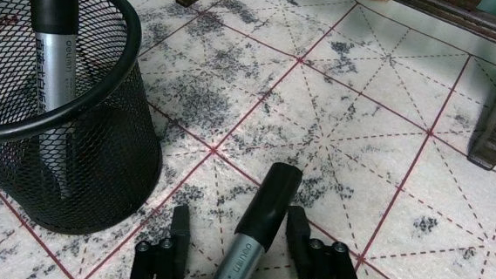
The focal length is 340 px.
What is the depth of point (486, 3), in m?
0.30
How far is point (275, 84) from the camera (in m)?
0.24
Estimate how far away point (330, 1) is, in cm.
30.6
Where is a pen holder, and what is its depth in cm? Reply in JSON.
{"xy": [16, 128], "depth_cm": 10.6}
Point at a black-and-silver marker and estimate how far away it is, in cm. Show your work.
Location: (261, 221)
Edge pixels: (240, 222), (273, 237)
Apparent size = √((273 − 240)² + (237 − 222)²) = 36 px
Actual size ≈ 1.8 cm
Distance from the camera = focal length × actual size ÷ apparent size = 340 × 1.8 ÷ 36 = 17.0 cm
